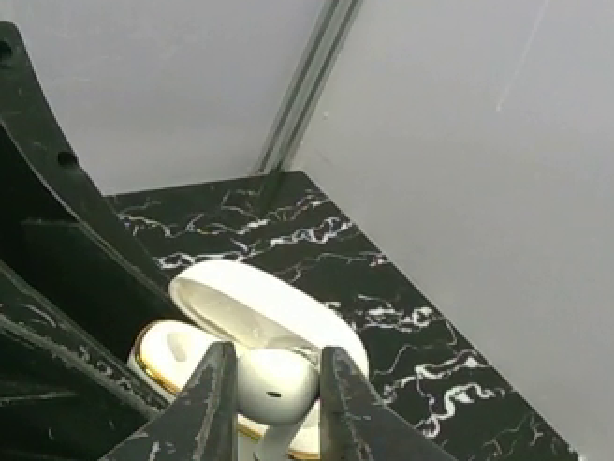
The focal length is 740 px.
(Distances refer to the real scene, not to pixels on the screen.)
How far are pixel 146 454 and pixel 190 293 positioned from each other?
9.0cm

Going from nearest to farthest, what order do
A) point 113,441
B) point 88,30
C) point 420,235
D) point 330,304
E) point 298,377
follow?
point 298,377, point 113,441, point 88,30, point 330,304, point 420,235

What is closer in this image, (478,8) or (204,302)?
(204,302)

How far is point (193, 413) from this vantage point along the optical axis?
0.10 meters

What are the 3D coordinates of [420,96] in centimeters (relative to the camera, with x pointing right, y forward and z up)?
(12.8, 84.3, 15.1)

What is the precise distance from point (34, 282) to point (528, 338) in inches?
26.96

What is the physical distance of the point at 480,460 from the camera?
2.310 ft

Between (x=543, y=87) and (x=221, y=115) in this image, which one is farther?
(x=221, y=115)

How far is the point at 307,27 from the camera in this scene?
88.3cm

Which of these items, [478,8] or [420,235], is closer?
[478,8]

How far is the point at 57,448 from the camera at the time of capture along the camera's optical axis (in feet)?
0.57

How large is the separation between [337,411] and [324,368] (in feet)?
0.08

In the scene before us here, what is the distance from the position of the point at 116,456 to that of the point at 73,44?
2.199 ft

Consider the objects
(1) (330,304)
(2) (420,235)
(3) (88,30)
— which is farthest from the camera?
(2) (420,235)

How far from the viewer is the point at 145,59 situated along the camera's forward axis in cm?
76.3

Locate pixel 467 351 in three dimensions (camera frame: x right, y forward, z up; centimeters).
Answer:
(18.1, 83.2, -13.8)

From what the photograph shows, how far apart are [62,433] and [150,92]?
26.30 inches

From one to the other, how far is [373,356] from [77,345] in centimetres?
62.2

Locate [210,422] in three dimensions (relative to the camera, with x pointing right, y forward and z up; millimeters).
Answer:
(-13, 99, -26)

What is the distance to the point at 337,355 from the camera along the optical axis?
133 mm

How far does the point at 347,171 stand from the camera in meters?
0.94

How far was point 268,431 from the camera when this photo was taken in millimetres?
160

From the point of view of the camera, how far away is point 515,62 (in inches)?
29.66
